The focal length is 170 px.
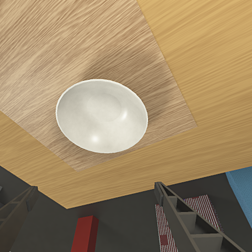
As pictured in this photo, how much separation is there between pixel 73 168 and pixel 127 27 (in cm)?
42.6

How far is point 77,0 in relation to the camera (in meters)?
0.257

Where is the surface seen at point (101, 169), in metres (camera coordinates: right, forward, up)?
(-0.077, 0.533, -0.138)

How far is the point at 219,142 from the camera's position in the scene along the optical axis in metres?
0.448

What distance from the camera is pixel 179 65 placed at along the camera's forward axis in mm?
324

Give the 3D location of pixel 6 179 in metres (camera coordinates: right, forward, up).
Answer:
(-1.333, 1.768, -0.594)

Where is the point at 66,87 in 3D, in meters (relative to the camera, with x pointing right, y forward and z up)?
(-0.128, 0.351, 0.082)

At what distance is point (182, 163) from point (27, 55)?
46.8cm

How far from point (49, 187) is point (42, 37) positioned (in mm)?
530

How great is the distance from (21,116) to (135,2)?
35.3 cm

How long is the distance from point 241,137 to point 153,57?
301mm

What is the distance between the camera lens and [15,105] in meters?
0.381

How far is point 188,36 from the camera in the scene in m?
0.293

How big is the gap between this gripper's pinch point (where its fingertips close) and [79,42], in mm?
270

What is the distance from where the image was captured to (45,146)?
473 mm

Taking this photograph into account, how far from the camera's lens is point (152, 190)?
5.905 ft

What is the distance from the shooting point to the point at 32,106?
38.3 cm

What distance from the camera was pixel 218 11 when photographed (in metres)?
0.272

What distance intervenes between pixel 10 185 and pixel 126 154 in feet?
6.556
